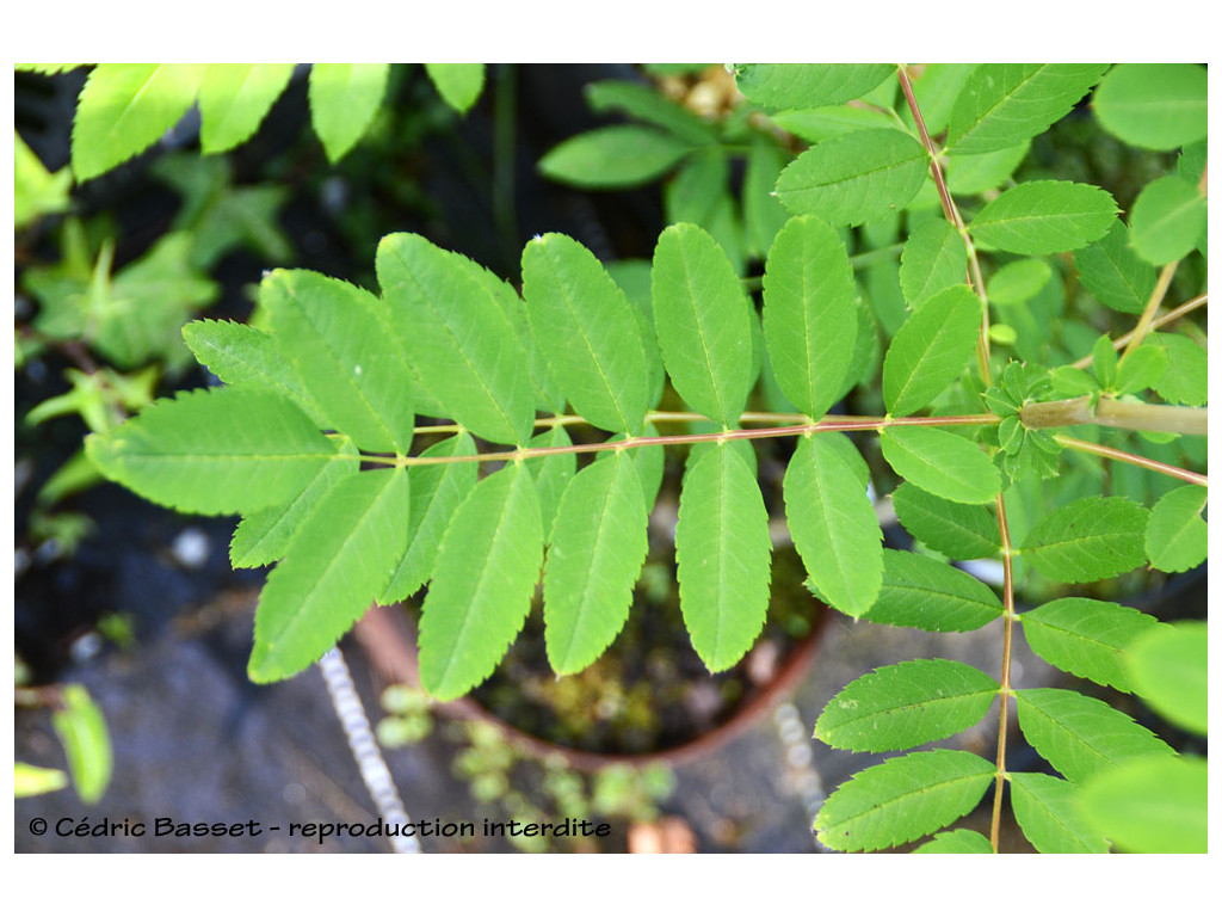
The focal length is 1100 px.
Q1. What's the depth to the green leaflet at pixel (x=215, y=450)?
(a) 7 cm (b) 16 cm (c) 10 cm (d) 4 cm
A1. (b) 16 cm

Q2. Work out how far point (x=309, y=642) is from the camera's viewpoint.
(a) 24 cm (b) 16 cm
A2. (b) 16 cm

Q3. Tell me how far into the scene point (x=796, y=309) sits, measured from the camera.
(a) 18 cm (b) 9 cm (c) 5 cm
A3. (a) 18 cm

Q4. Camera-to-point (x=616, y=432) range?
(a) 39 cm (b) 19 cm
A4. (b) 19 cm

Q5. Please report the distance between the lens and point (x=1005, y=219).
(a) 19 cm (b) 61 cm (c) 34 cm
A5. (a) 19 cm

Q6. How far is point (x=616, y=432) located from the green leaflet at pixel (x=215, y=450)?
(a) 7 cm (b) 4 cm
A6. (a) 7 cm

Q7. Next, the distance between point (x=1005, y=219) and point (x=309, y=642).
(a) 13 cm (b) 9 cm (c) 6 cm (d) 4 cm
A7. (a) 13 cm

